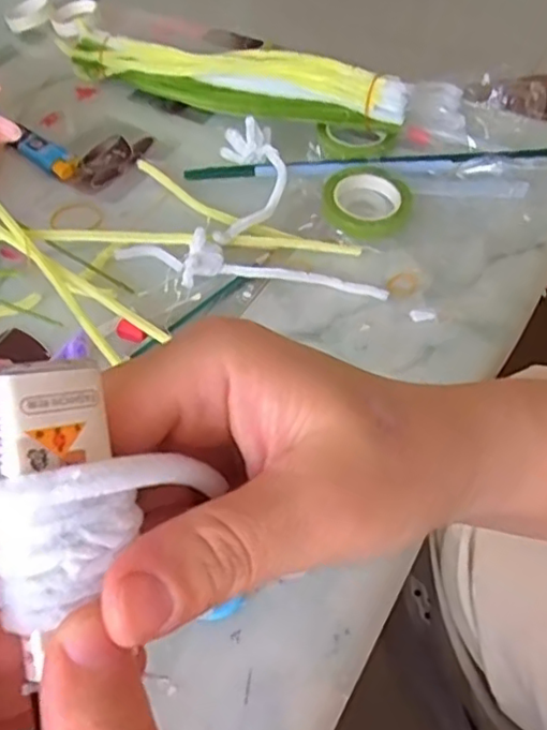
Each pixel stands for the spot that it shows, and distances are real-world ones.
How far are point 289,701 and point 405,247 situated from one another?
0.965ft

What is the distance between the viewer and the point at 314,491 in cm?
14.6

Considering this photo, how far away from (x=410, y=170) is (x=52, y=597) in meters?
0.449

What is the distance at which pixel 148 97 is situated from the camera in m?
0.602

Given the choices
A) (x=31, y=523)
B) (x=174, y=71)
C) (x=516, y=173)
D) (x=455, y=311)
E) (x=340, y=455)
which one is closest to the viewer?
(x=31, y=523)

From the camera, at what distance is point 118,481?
13.5cm

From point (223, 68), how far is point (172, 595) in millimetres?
503

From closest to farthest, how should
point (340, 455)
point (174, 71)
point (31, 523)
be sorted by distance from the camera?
1. point (31, 523)
2. point (340, 455)
3. point (174, 71)

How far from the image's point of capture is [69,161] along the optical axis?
531 millimetres

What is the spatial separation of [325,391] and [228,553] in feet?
0.152

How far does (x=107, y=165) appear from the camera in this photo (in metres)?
0.545

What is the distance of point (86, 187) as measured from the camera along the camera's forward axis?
529 millimetres

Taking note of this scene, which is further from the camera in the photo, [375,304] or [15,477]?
[375,304]

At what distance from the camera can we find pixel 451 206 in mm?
489

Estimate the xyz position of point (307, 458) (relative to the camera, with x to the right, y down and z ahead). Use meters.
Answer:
(0.008, 0.021, 0.151)

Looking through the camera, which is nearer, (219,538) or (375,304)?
(219,538)

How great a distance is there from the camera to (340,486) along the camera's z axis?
14.8cm

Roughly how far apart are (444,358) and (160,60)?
1.165ft

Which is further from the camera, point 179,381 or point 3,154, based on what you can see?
point 3,154

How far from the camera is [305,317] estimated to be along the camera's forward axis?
43.9 cm

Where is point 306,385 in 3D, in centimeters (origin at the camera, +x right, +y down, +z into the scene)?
(0.8, 0.5, 16.0)

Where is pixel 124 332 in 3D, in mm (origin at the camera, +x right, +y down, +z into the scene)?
(-94, -20, 419)

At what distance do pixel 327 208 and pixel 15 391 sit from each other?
0.374m
